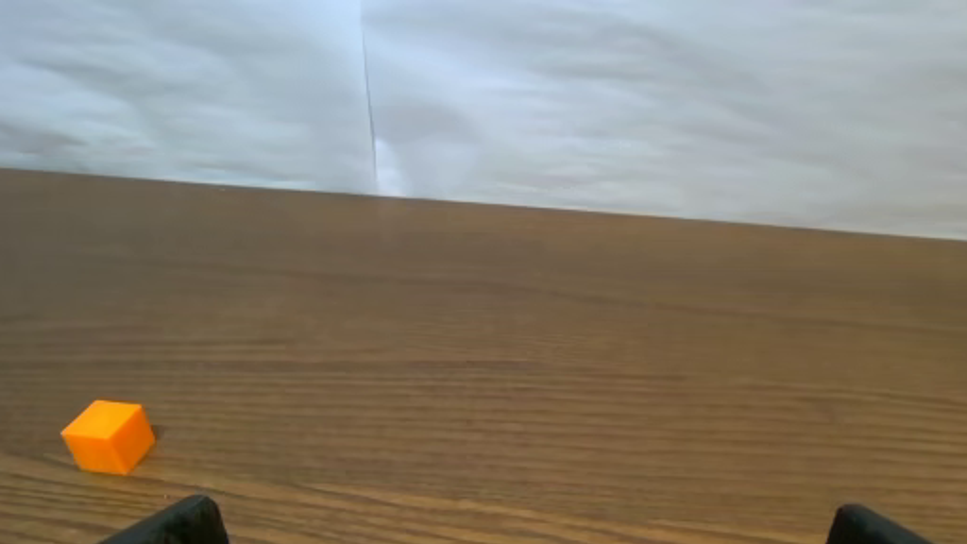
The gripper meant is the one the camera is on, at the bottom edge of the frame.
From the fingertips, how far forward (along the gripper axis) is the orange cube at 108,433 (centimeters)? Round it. 18 centimeters
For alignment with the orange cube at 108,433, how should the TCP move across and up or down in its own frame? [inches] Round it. left: 8 inches and down: 4 inches
